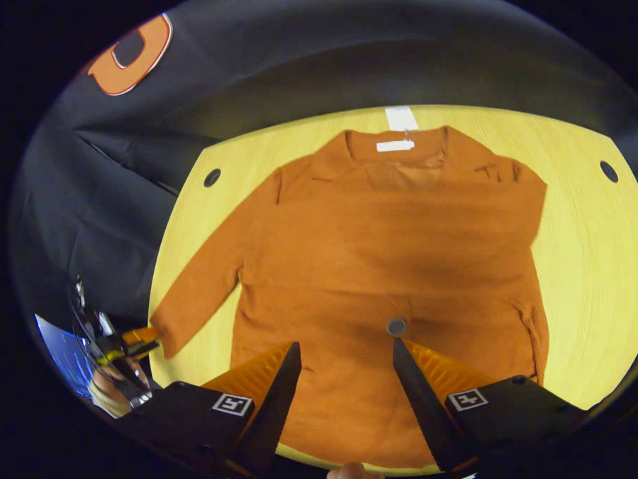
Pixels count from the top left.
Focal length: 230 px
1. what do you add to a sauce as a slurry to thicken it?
cornstarch mixed with cold water
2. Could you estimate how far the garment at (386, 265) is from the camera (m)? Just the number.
0.247
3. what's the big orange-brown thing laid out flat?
It's a long-sleeved top with a collar.
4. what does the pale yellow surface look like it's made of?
wood or wood laminate
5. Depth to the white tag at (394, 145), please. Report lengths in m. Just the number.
0.320
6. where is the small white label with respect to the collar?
It's inside the neck opening, between the two sides of the collar.
